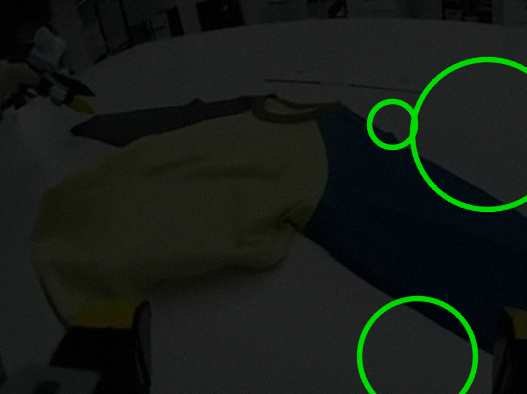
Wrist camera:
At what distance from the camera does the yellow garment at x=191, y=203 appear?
303 millimeters
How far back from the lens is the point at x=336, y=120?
363 millimeters
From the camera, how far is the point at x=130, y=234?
285 millimeters
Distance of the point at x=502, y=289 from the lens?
153 millimeters
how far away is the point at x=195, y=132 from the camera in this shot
432 millimeters
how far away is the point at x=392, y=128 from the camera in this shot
336 millimeters
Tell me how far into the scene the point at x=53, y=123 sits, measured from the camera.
750 millimeters
